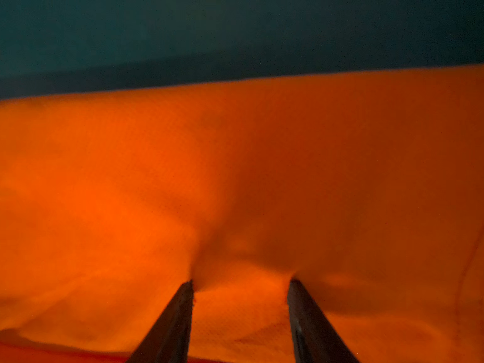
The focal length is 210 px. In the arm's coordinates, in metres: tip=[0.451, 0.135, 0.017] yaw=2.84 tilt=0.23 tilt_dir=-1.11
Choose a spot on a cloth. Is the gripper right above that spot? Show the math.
Cloth: at (228, 162)
Spot straight below the gripper: (236, 291)
Gap right in the image ≈ -0.003 m
Gap up in the image ≈ 0.057 m
Image right, in the arm's axes = (cos(yaw), sin(yaw)) = (cos(2.84), sin(2.84)) = (-0.955, 0.297)
Image up, in the arm's axes = (-sin(yaw), cos(yaw)) = (-0.297, -0.955)
Move = gap right × image right + gap up × image up = -0.003 × (-0.955, 0.297) + 0.057 × (-0.297, -0.955) = (-0.014, -0.055) m
New position = tip + move = (0.451, 0.135) + (-0.014, -0.055) = (0.437, 0.080) m
Distance to move = √((-0.014)² + (-0.055)²) = 0.057 m
Lined up (within 0.02 m)? 0.057 ≥ 0.02, so no
